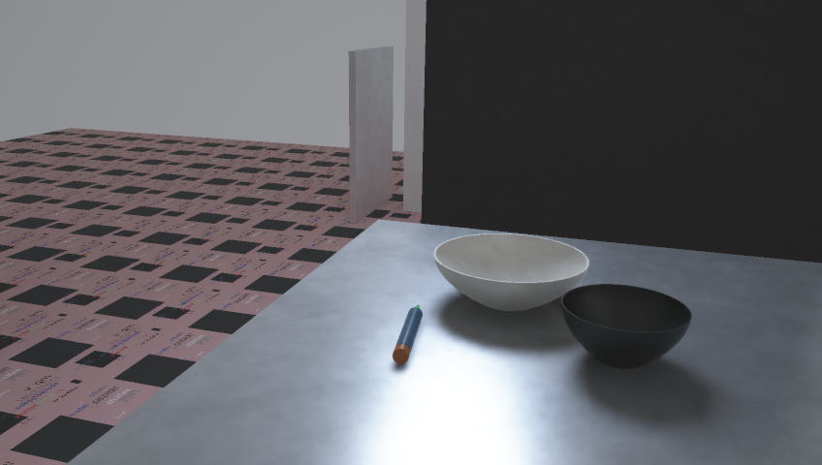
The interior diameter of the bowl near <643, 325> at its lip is 10.2 centimeters.
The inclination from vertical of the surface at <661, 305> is 18°.
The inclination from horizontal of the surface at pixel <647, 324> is 52°.
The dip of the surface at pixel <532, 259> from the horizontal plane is 47°.
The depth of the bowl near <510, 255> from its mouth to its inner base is 4.5 centimeters.
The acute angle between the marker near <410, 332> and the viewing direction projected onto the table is 8°.
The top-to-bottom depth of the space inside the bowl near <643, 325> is 4.5 centimeters.
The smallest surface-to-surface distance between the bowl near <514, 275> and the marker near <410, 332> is 3.7 centimeters.
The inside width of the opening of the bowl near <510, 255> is 15.0 centimeters.
